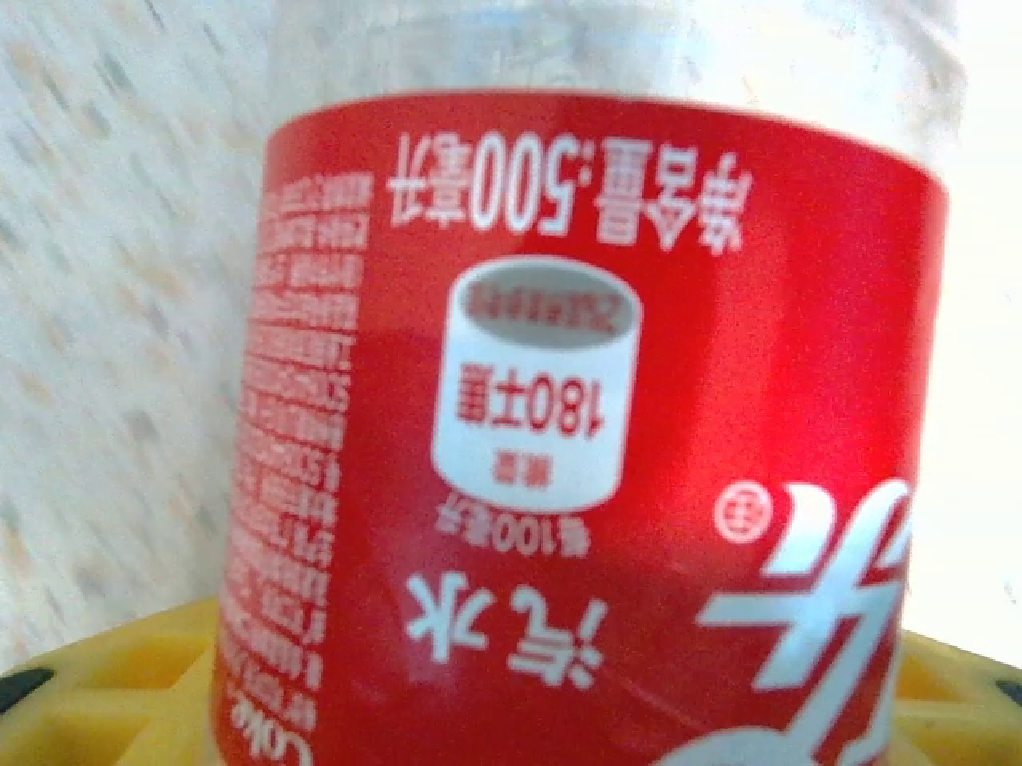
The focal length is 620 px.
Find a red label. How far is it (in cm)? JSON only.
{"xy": [586, 355], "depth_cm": 4.7}
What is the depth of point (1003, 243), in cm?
11.4
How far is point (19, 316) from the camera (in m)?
0.085
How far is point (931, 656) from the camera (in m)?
0.067
